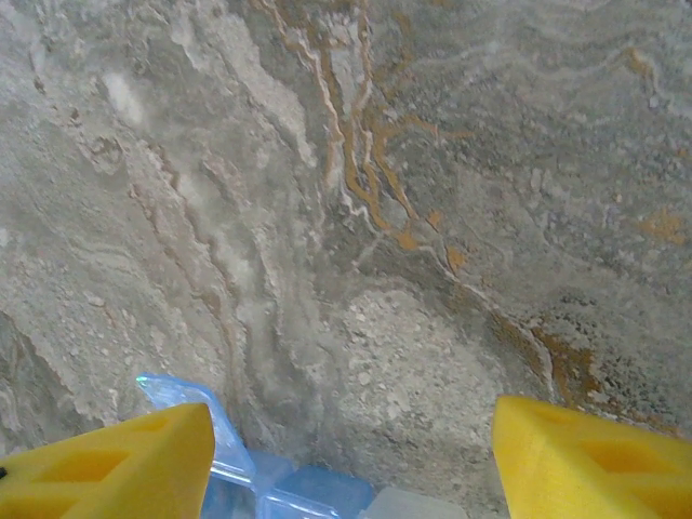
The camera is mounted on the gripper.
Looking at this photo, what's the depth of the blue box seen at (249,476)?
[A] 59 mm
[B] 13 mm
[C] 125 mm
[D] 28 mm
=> C
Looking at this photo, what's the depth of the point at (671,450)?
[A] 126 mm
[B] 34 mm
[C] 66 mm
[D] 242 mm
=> C
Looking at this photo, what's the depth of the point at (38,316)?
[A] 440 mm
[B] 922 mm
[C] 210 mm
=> C
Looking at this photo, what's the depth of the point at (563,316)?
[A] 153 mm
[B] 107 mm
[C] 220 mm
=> B
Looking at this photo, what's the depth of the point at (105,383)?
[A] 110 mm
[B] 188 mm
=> B
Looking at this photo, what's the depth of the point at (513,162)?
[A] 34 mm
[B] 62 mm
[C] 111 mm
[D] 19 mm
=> C
